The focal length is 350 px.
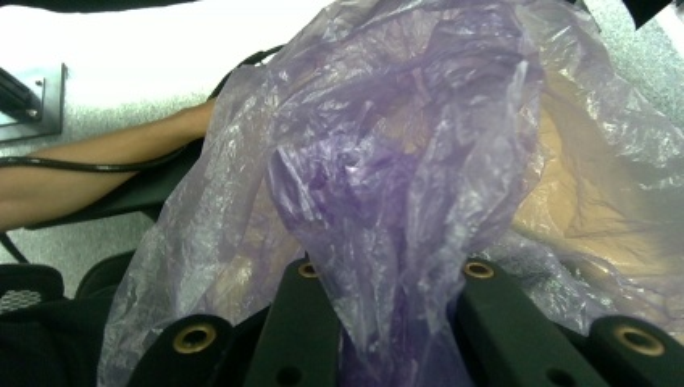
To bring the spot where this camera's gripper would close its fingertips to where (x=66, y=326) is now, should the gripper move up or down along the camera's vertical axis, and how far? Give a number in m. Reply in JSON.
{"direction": "down", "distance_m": 0.154}

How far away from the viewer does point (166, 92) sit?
132.3cm

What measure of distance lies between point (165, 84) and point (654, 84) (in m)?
1.877

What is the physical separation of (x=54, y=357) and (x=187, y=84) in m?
1.148

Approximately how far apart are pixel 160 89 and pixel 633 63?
1.845 m

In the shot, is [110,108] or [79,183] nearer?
[79,183]

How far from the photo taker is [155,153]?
1.492ft

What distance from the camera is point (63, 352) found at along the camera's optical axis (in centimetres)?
40.5

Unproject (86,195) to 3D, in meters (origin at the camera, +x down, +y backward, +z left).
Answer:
(0.004, -0.437, 0.320)

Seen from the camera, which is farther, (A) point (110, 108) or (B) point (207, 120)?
(A) point (110, 108)

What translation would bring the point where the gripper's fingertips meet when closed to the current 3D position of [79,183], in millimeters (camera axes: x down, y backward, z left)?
(-19, -312, 327)

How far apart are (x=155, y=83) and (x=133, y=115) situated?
6.01 inches

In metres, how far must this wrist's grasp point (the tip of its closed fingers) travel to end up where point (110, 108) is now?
1.516

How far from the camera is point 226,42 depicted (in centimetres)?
140.5

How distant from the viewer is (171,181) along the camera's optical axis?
47.1 cm

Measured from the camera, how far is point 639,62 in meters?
1.378

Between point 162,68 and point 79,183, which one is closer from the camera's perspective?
point 79,183

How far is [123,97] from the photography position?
51.97 inches

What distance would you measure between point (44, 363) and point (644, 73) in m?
1.912

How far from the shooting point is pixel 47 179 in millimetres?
410

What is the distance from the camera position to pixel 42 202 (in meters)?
0.416

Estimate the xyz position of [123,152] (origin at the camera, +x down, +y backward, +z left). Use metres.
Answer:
(-0.051, -0.435, 0.272)

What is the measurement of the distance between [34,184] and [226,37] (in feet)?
3.893

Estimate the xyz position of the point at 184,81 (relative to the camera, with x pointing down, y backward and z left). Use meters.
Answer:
(-0.428, -1.339, 0.600)
